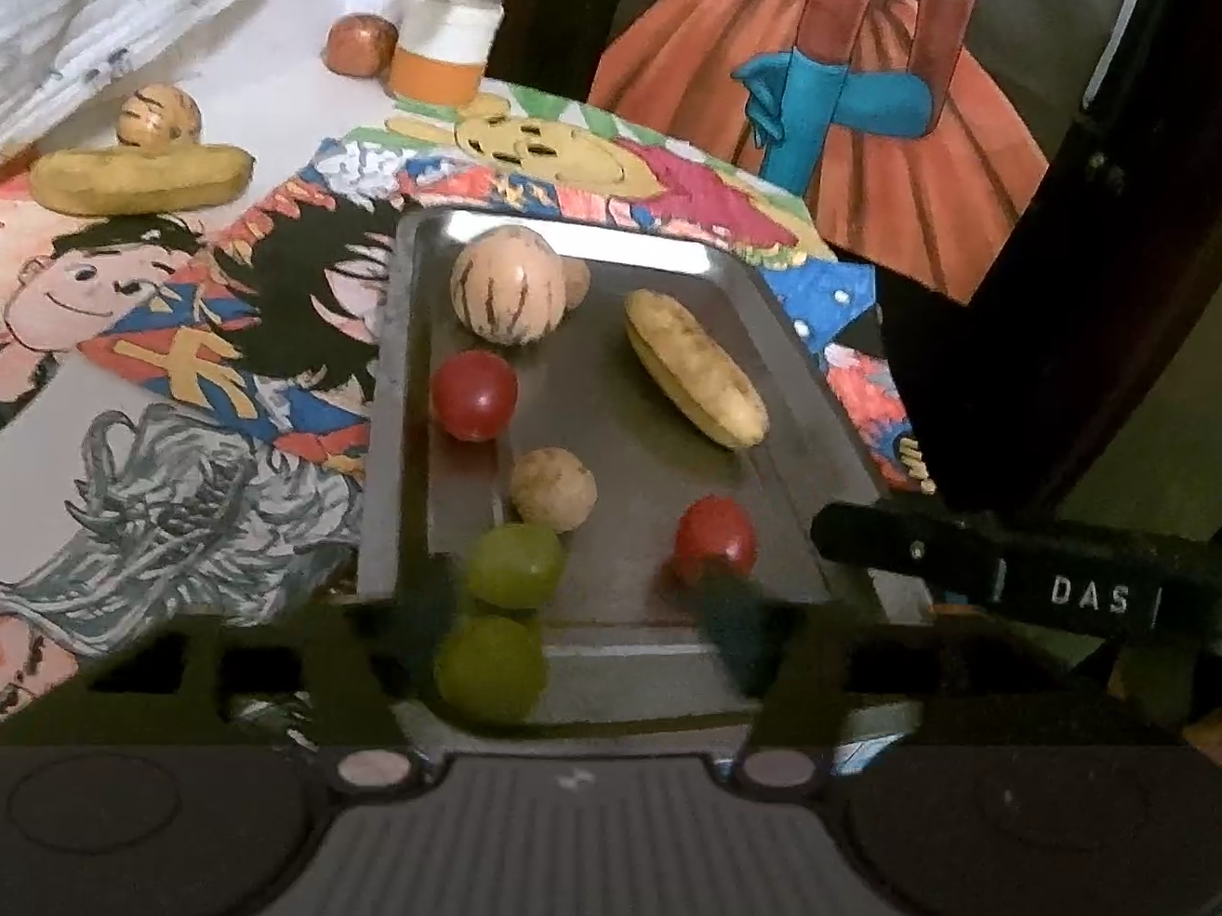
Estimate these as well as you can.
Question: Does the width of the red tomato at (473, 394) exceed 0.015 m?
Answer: yep

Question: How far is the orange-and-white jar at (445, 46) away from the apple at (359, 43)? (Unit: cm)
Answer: 9.2 cm

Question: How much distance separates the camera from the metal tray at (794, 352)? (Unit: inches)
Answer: 12.9 in

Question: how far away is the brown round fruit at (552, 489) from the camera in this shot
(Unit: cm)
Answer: 20.8 cm

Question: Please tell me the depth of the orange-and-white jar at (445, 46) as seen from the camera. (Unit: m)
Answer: 0.484 m

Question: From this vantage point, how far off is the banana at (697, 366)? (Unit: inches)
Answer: 10.6 in

